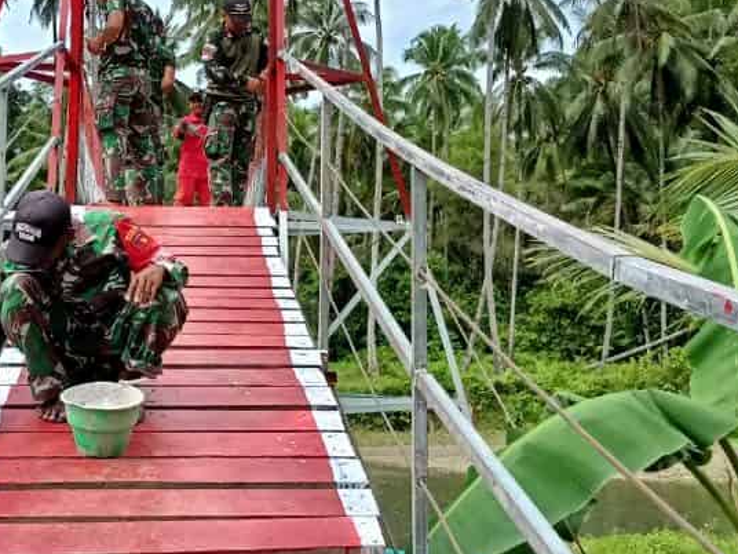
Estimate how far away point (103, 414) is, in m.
3.682
